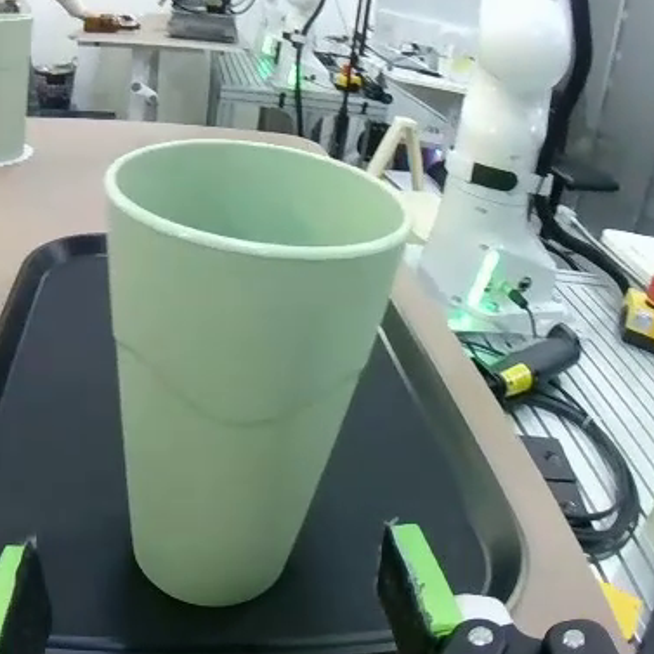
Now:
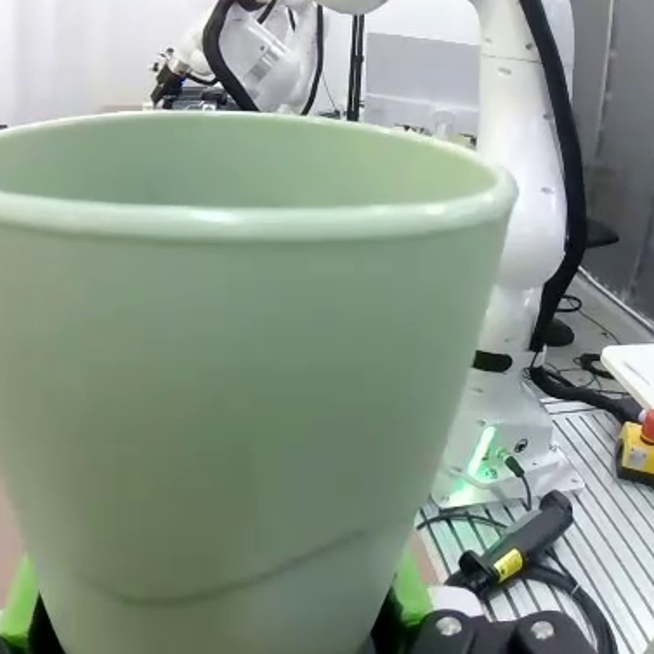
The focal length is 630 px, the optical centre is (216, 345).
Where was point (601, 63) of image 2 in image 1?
[612, 24]
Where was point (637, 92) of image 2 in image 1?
[646, 54]
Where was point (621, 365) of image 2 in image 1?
[625, 246]
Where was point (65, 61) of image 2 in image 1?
out of view
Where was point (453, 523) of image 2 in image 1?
hidden
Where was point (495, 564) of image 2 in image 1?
[502, 373]
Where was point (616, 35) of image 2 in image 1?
out of view
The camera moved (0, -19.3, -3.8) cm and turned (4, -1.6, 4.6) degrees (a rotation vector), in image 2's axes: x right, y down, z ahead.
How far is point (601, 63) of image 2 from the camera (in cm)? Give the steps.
In image 1: (612, 24)
Lens distortion: too large to triangulate
Estimated depth ≈ 265.7 cm
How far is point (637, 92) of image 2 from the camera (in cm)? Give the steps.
In image 1: (646, 54)
Lens distortion: too large to triangulate
Estimated depth ≈ 244.6 cm
